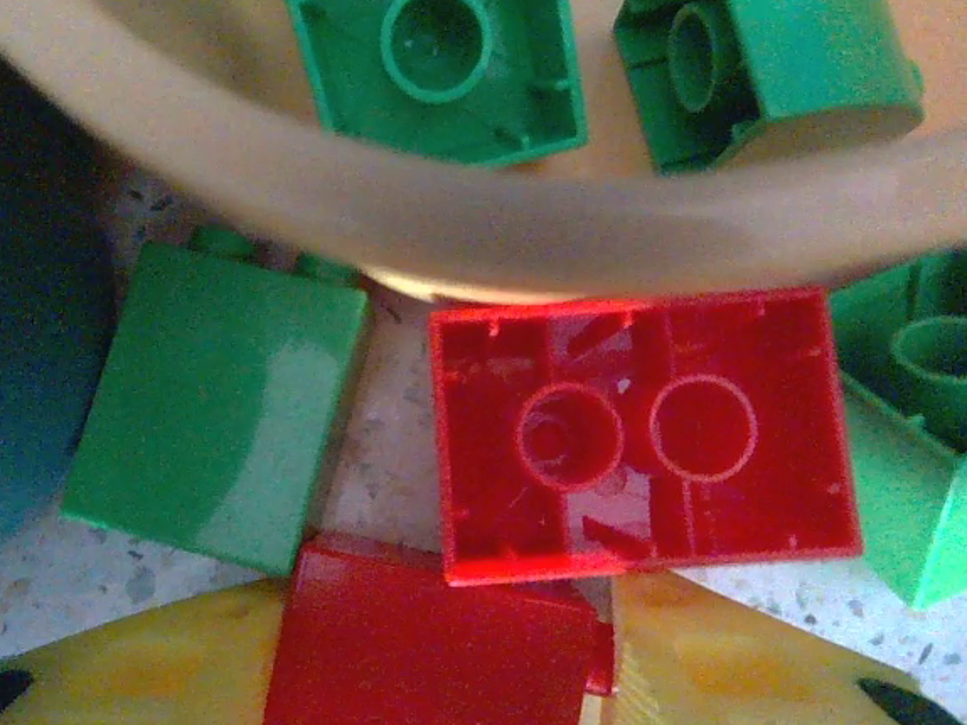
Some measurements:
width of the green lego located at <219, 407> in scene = 1.2 in
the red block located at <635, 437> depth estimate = 3.1 in
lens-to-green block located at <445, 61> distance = 3.1 in
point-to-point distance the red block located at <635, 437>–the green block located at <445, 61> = 2.0 in
